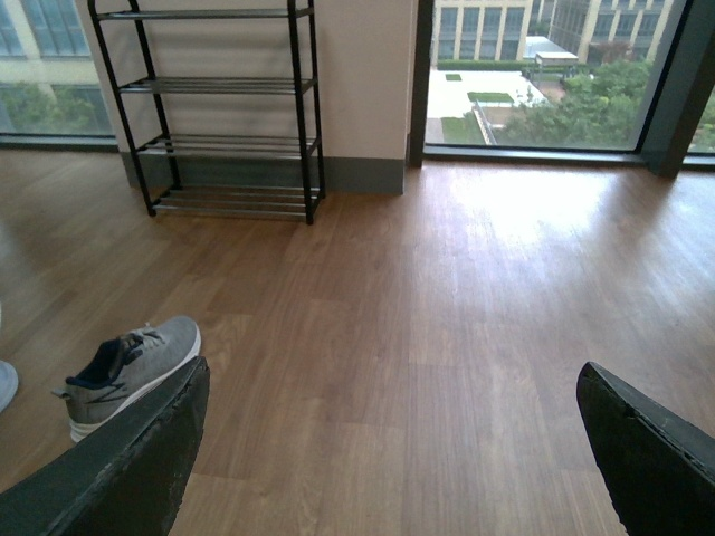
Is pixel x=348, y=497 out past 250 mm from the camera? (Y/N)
Y

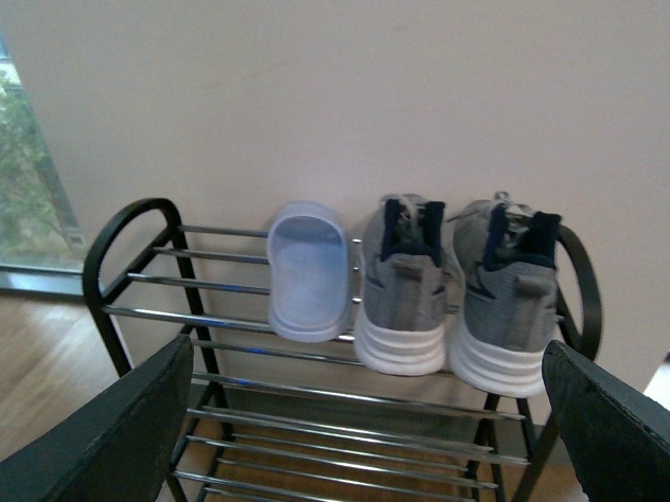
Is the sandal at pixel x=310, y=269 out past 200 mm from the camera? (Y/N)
Y

